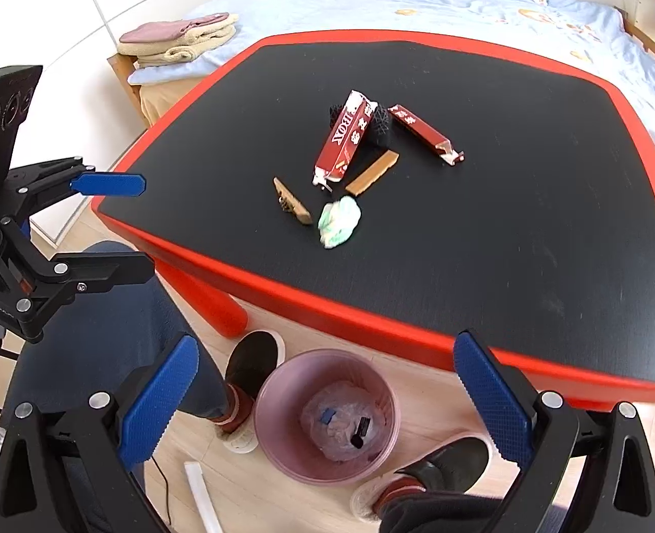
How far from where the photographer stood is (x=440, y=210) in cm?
22.7

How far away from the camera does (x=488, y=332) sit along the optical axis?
0.174 meters

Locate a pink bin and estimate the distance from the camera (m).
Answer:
[323, 475], 0.396 m

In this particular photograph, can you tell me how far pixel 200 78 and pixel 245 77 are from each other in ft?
1.393

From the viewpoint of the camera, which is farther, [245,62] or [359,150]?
[245,62]

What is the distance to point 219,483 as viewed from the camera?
539mm

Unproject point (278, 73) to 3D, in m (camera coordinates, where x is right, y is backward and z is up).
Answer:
(-0.074, -0.408, 0.292)

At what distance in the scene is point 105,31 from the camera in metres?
0.884

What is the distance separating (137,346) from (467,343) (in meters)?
0.277

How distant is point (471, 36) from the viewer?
1.763 ft

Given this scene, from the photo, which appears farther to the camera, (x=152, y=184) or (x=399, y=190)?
(x=152, y=184)

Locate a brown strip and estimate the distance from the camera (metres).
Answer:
[371, 172], 0.255 metres

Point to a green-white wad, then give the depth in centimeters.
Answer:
(338, 222), 22.0 centimeters

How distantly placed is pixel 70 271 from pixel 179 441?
2.245 ft

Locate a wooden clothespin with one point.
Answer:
(291,202)

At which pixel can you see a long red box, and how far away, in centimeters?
(344,141), 24.4 centimeters

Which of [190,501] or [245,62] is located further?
[190,501]

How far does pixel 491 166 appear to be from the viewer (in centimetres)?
24.2

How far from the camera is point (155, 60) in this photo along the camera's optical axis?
726mm

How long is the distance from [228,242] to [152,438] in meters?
0.195

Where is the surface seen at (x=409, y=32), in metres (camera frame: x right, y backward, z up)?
(0.150, -0.431, 0.413)

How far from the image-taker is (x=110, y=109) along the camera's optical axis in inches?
44.66
